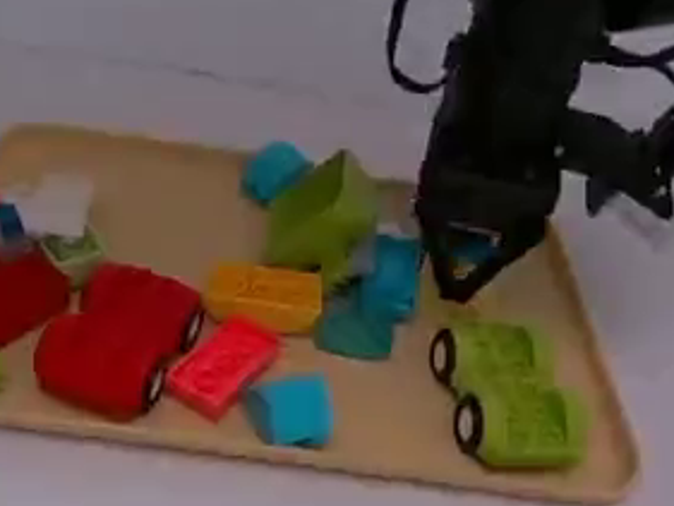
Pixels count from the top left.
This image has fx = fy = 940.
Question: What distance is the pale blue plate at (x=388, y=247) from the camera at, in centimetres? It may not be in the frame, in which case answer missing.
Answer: missing

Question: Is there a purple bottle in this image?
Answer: no

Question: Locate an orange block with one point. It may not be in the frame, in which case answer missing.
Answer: (x=262, y=296)

